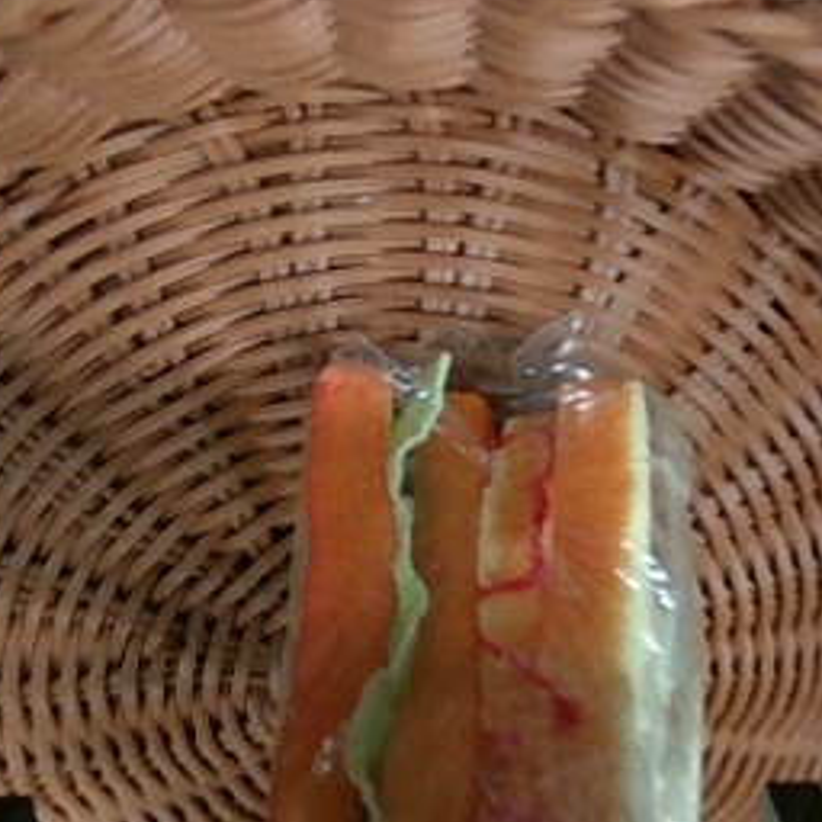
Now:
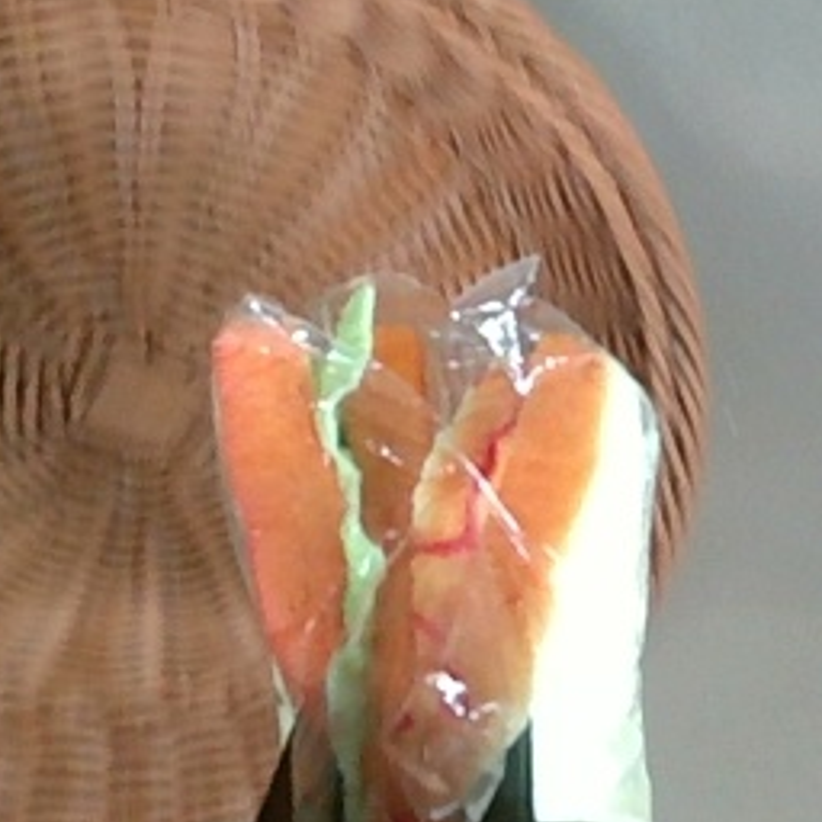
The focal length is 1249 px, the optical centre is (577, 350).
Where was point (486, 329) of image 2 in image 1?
moved
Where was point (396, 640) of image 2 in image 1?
moved
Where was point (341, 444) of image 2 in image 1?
moved
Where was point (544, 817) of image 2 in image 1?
moved
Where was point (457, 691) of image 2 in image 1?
moved
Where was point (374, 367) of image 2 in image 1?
moved
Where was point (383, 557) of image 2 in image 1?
moved
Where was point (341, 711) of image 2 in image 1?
moved
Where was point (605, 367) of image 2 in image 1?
moved
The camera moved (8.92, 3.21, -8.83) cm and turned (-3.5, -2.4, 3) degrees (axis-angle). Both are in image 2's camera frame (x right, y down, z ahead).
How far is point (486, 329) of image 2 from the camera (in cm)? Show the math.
Same point in image 1: it moved, so can't triangulate
Estimated depth ≈ 15.0 cm
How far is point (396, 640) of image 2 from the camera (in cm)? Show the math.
Same point in image 1: it moved, so can't triangulate
Estimated depth ≈ 12.7 cm
